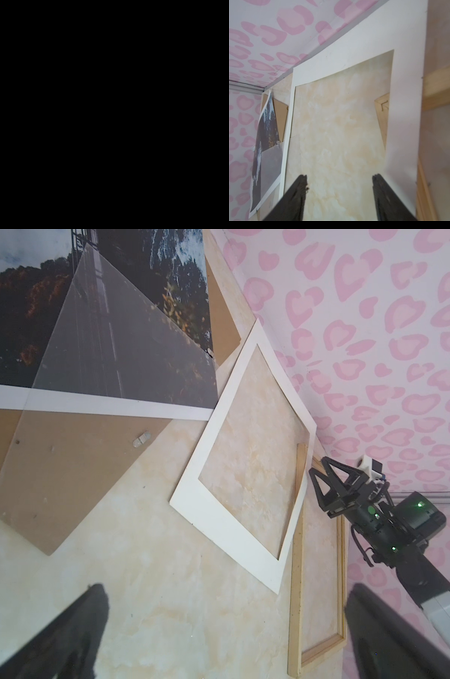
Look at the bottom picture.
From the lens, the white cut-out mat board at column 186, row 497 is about 31.7 cm away.
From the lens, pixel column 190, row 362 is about 34.1 cm away.
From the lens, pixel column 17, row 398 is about 19.1 cm away.
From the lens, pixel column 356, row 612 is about 8.7 cm away.
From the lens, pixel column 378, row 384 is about 58.6 cm away.
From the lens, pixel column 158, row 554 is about 28.0 cm away.
